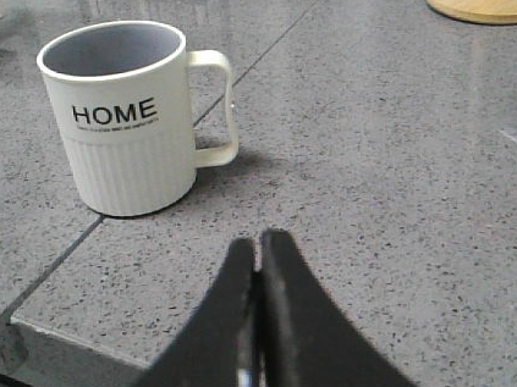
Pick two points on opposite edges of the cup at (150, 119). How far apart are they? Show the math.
Physical size: about 11.5 cm
Edges: (120, 21), (176, 200)
Apparent size = sqrt((176 - 120)^2 + (200 - 21)^2) = 188 px
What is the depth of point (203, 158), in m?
0.384
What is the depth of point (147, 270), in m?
0.323
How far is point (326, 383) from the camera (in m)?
0.067
